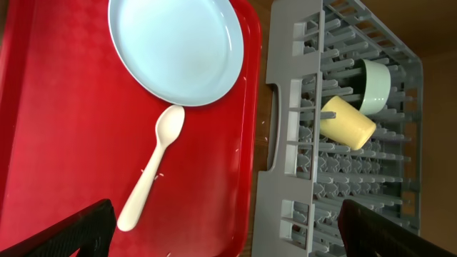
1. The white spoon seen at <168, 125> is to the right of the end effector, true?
no
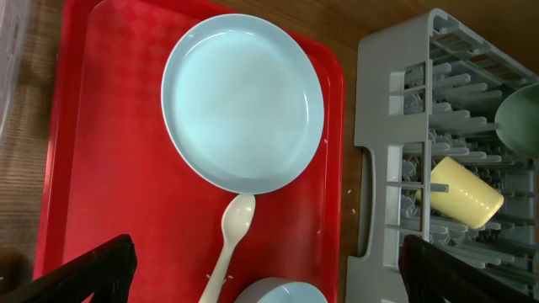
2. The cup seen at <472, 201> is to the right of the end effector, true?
yes
